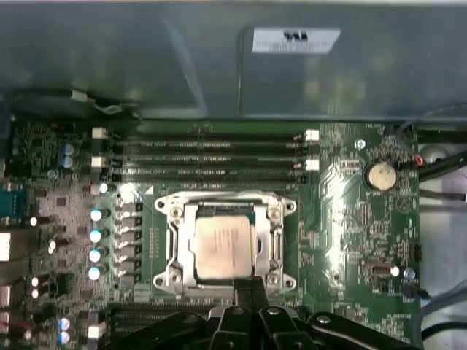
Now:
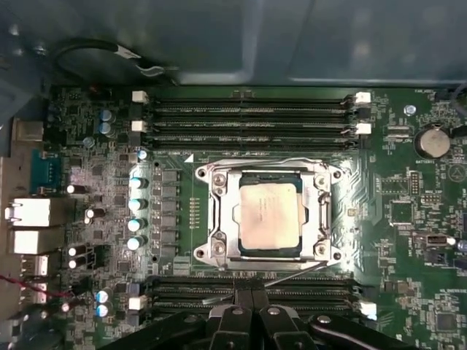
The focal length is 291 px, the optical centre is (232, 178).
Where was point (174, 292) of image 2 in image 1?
[134, 318]
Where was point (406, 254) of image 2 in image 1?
[355, 282]
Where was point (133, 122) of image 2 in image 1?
[93, 159]
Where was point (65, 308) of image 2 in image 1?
[27, 336]
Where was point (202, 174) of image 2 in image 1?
[161, 205]
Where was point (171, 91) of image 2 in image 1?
[132, 125]
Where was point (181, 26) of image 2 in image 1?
[127, 78]
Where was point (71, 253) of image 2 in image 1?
[33, 283]
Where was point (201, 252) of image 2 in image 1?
[161, 280]
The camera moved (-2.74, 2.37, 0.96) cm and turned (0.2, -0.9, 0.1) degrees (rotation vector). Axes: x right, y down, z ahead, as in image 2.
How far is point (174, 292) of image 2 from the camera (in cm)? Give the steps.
Same point in image 1: (134, 318)
Lens distortion: small
Corrected for the turn = (134, 318) rotated by (-0.2, 0.9, -0.1) degrees = (139, 319)
Shift in x = 139 - 174 = -35 px
Pixels from centre = 139 - 232 = -93 px
Depth = (focal length · move right - pixels from centre · move ahead) / shift = (291 · (-2.74) - (-93) · 0.96) / (-35) = (-797.34 - (-89.28)) / (-35) = -708.06 / (-35) = 20.2 cm
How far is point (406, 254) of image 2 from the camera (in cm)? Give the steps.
Same point in image 1: (355, 282)
Lens distortion: small
Corrected for the turn = (355, 282) rotated by (-0.2, 0.9, -0.1) degrees = (361, 284)
Shift in x = 361 - 406 = -45 px
Pixels from centre = 361 - 232 = 129 px
Depth = (focal length · move right - pixels from centre · move ahead) / shift = (291 · (-2.74) - 129 · 0.96) / (-45) = (-797.34 - 123.84) / (-45) = -921.18 / (-45) = 20.5 cm
